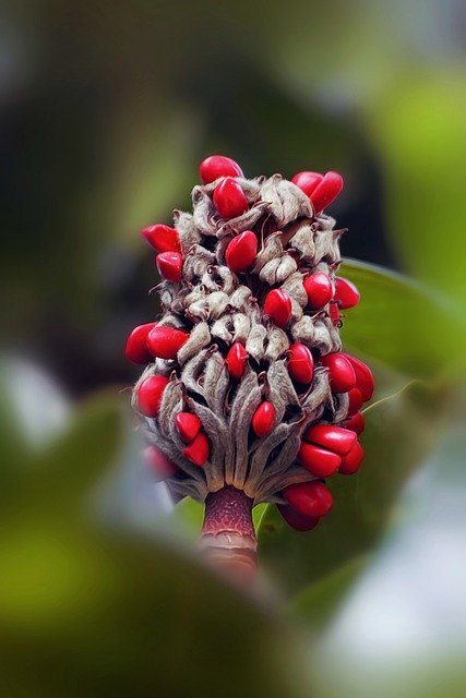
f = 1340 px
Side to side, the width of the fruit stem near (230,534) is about 1.3 centimetres.
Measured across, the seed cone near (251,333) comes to 4.5 centimetres.
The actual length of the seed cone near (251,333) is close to 9.2 centimetres.
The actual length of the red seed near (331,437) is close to 1.3 centimetres.
